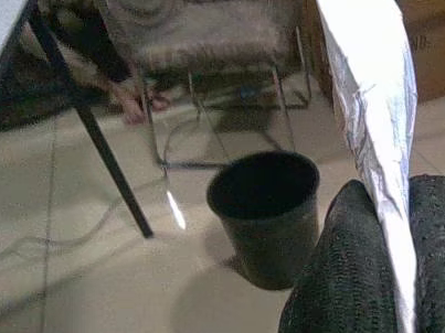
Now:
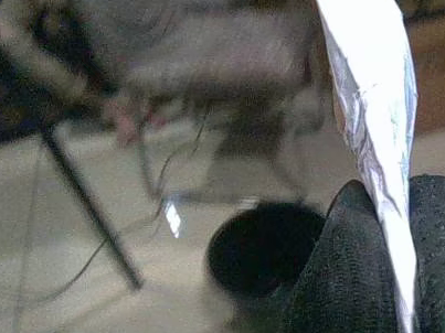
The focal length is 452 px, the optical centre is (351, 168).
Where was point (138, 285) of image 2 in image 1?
[149, 233]
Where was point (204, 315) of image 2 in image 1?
[207, 257]
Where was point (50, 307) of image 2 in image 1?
[73, 254]
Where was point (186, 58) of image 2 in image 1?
[187, 38]
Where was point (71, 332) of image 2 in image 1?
[92, 273]
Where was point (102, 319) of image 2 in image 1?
[118, 262]
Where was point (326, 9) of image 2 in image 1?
on the gripper
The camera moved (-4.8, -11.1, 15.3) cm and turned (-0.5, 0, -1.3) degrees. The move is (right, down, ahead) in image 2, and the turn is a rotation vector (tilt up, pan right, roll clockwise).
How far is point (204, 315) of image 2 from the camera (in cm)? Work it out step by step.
Match in image 1: (207, 257)
Lens distortion: small
Without the rotation = (207, 257) rotated by (0.5, 0, 1.3) degrees = (205, 250)
Parallax in y = 250 - 315 = -65 px
Pixels from centre = 250 - 168 = 82 px
Depth = (focal length × move down - pixels from centre × move ahead) / parallax = (452 × (-11.1) - 82 × 15.3) / (-65) = (-5017.2 - 1254.6) / (-65) = -6271.8 / (-65) = 96.5 cm
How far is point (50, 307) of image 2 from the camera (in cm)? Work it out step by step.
Match in image 1: (73, 254)
Lens distortion: small
Without the rotation = (73, 254) rotated by (0.5, 0, 1.3) degrees = (72, 244)
Parallax in y = 244 - 307 = -63 px
Pixels from centre = 244 - 168 = 76 px
Depth = (focal length × move down - pixels from centre × move ahead) / parallax = (452 × (-11.1) - 76 × 15.3) / (-63) = (-5017.2 - 1162.8) / (-63) = -6180 / (-63) = 98.1 cm
